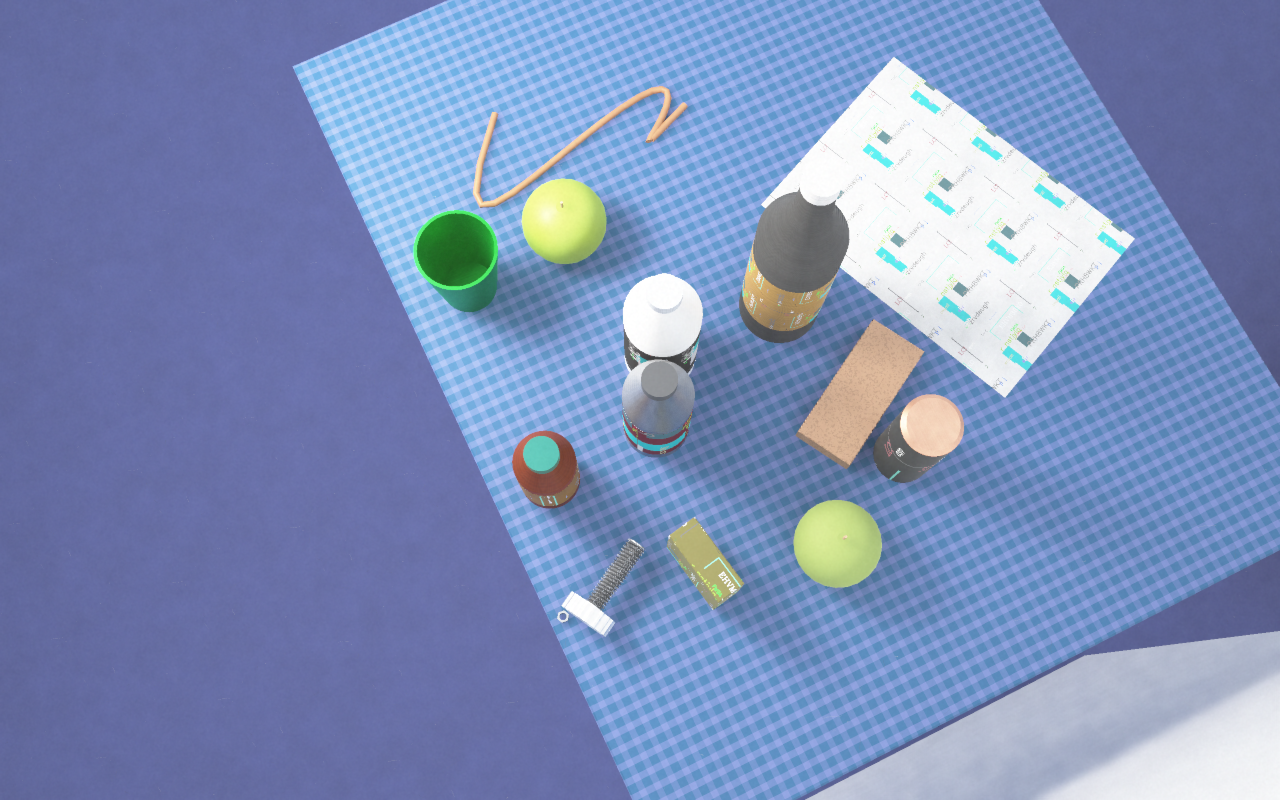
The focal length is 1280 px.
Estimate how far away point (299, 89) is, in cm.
228.8
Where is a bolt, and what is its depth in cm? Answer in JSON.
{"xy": [604, 590], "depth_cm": 113.0}
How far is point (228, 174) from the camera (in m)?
2.249
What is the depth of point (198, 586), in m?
2.079
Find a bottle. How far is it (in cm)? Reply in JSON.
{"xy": [662, 322], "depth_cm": 105.4}
